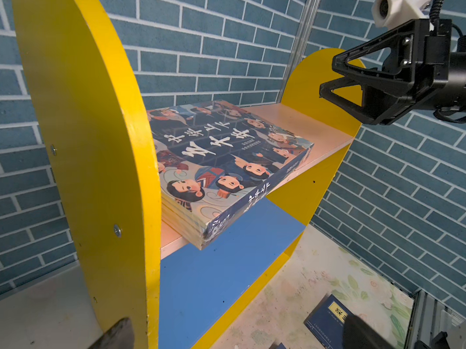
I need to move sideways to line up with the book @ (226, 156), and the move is 0.008 m to the left.
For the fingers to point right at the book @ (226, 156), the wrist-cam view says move up.
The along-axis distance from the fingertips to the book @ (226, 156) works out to 0.156 m.
